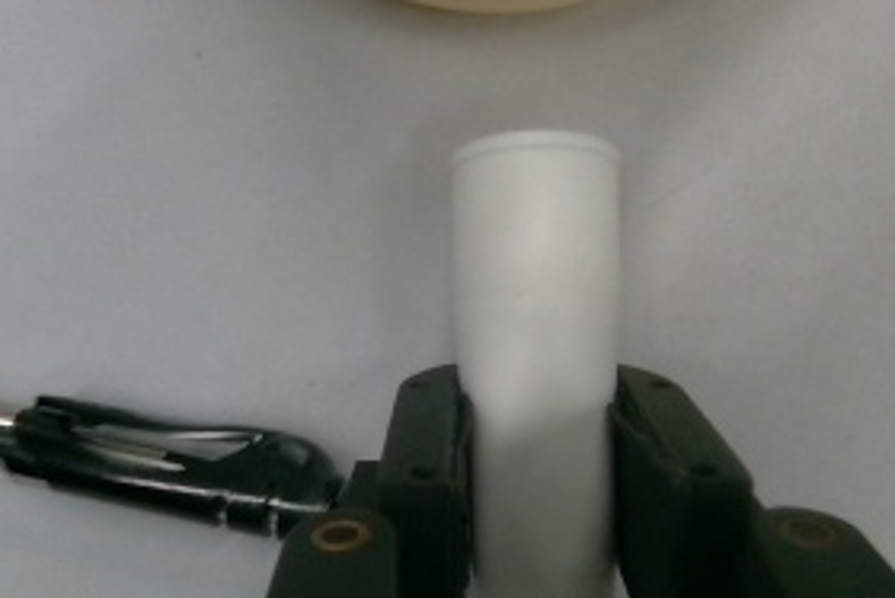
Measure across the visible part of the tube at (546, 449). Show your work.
Real size: about 1.6 cm
Edges: (474, 449), (608, 449)
Apparent size = 608 - 474 = 134 px
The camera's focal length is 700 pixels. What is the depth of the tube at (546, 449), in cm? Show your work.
Depth = focal length * real size / apparent size = 700 * 1.6 / 134 = 8.4 cm
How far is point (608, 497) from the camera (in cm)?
8.2
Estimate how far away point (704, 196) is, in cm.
11.6
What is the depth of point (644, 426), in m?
0.079
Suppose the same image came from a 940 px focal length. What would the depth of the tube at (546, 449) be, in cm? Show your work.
Depth = focal length * real size / apparent size = 940 * 1.6 / 134 = 11.2 cm
